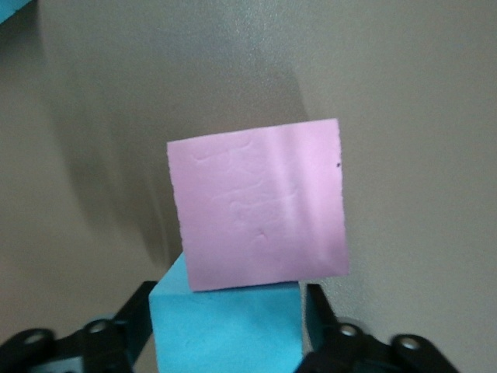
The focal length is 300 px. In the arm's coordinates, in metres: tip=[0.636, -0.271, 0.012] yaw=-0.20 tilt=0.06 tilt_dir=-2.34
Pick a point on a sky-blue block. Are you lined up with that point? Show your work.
Sky-blue block: at (229, 327)
Where the gripper would land: (232, 303)
Error right in the picture ≈ 0.004 m
Error up in the picture ≈ 0.015 m, ignoring height (the point only appears below the landing spot because of the viewpoint)
Picture right, in the arm's axes = (cos(yaw), sin(yaw)) = (cos(-0.20), sin(-0.20)) = (0.980, -0.199)
Picture up, in the arm's axes = (-sin(yaw), cos(yaw)) = (0.199, 0.980)
Move = error right × picture right + error up × picture up = 0.004 × (0.980, -0.199) + 0.015 × (0.199, 0.980) = (0.007, 0.014) m
Target = tip + move = (0.636, -0.271) + (0.007, 0.014) = (0.643, -0.257) m
Length of the move = √(0.007² + 0.014²) = 0.016 m
Lined up (within 0.02 m)? 0.016 < 0.02, so yes
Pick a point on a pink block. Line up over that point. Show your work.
Pink block: at (260, 205)
Where the gripper would land: (232, 303)
Error right in the picture ≈ 0.017 m
Error up in the picture ≈ 0.064 m
Picture right, in the arm's axes = (cos(yaw), sin(yaw)) = (cos(-0.20), sin(-0.20)) = (0.980, -0.199)
Picture up, in the arm's axes = (-sin(yaw), cos(yaw)) = (0.199, 0.980)
Move = error right × picture right + error up × picture up = 0.017 × (0.980, -0.199) + 0.064 × (0.199, 0.980) = (0.029, 0.059) m
Target = tip + move = (0.636, -0.271) + (0.029, 0.059) = (0.665, -0.212) m
Length of the move = √(0.029² + 0.059²) = 0.066 m
Lined up before the move (within 0.02 m)? 0.066 ≥ 0.02, so no
